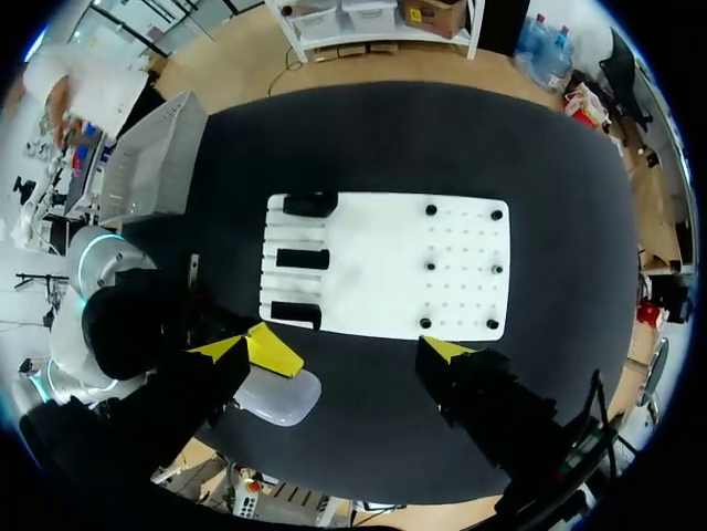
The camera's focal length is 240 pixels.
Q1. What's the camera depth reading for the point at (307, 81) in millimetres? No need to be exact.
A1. 1182

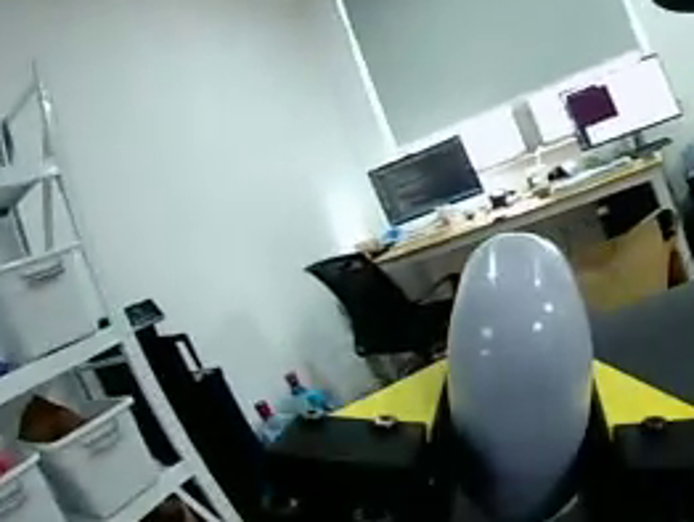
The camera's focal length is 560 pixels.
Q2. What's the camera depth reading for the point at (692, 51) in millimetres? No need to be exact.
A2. 2271

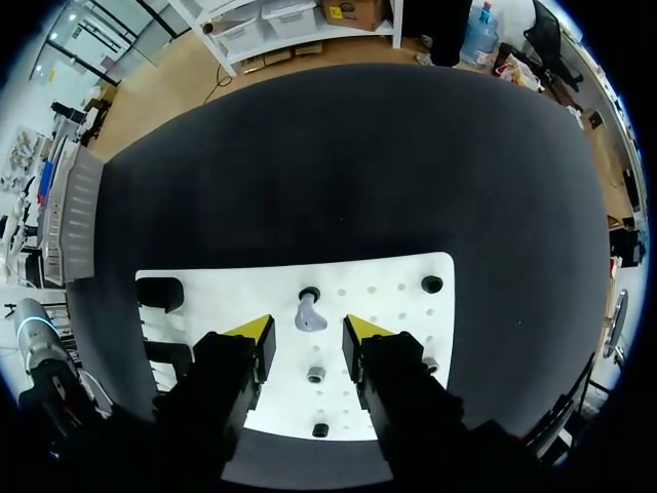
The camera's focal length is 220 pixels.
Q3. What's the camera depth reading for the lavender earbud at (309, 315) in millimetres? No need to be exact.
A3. 109

